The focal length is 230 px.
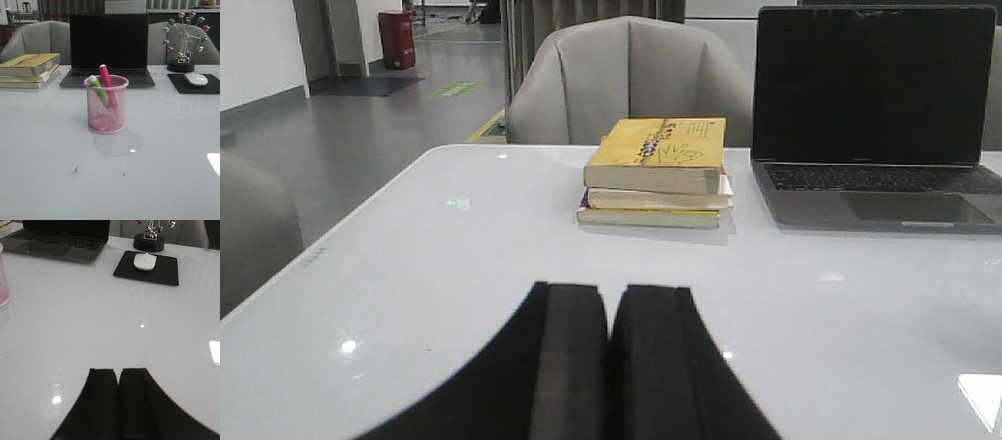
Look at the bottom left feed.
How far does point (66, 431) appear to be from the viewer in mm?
71

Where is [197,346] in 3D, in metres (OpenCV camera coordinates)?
(0.145, 0.027, 0.371)

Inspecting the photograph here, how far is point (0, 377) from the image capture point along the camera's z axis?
0.963 feet

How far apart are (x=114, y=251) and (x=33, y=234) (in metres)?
0.276

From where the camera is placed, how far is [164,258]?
0.685m

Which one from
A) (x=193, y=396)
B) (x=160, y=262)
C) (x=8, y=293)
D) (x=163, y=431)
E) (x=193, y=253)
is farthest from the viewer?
(x=193, y=253)

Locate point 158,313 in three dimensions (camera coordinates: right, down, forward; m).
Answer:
(0.096, -0.032, 0.440)

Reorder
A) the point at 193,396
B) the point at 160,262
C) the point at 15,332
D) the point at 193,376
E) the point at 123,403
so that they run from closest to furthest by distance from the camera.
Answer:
1. the point at 123,403
2. the point at 193,396
3. the point at 193,376
4. the point at 15,332
5. the point at 160,262

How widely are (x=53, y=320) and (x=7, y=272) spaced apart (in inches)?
8.93

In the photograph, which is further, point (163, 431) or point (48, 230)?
point (48, 230)

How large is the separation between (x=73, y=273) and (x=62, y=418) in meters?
0.381

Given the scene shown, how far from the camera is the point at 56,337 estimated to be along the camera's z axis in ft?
1.186

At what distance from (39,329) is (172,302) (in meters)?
0.276

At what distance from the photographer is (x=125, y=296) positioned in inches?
19.01

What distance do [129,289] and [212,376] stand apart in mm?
267

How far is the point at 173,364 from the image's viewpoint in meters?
0.333

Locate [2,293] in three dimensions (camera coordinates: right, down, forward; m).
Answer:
(-0.193, -0.065, 0.413)

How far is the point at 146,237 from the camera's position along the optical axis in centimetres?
73.9

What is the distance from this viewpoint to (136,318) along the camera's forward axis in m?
0.420

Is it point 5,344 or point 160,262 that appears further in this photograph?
point 160,262

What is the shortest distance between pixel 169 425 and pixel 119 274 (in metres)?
0.526

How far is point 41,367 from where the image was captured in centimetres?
31.0
